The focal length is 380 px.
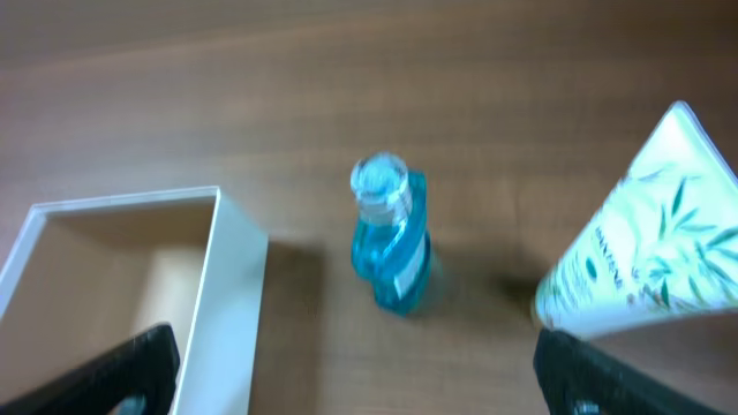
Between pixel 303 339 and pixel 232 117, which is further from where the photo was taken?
pixel 232 117

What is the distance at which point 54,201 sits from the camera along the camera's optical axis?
475 mm

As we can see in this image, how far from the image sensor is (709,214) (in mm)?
136

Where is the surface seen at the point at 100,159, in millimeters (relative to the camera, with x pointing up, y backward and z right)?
(63, -496, -354)

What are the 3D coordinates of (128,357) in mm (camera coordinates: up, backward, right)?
(-30, -74, -48)

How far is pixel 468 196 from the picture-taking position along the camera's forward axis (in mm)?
375

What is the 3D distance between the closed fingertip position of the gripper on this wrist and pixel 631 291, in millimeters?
149

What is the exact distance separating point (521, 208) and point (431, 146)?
11.5cm

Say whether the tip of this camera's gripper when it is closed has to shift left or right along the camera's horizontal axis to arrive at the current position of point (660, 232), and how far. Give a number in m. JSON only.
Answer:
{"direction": "right", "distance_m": 0.125}

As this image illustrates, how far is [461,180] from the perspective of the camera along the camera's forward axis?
386mm

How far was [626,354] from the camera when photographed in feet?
0.944

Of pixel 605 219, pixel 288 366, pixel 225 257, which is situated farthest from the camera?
pixel 288 366

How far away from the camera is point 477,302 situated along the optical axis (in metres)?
0.326

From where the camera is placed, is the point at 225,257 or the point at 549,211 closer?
the point at 225,257

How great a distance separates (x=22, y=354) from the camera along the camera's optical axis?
311 mm

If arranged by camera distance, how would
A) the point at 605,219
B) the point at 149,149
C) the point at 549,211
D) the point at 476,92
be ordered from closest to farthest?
1. the point at 605,219
2. the point at 549,211
3. the point at 476,92
4. the point at 149,149

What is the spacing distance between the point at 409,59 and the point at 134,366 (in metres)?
0.474

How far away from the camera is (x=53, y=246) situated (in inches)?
13.45

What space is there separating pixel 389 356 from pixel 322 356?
0.193 ft

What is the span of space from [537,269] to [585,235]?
12.9cm

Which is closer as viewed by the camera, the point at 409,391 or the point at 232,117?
the point at 409,391

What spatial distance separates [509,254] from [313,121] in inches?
10.73

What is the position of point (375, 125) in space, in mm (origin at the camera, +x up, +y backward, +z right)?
(96, -440, 12)

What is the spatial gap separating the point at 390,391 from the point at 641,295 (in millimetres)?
205

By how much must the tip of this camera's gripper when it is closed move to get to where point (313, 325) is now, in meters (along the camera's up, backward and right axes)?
(-0.074, -0.247, -0.048)

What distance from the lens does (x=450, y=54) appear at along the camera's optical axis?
1.550ft

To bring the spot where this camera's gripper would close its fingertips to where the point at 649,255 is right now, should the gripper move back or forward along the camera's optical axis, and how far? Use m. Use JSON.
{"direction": "forward", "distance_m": 0.068}
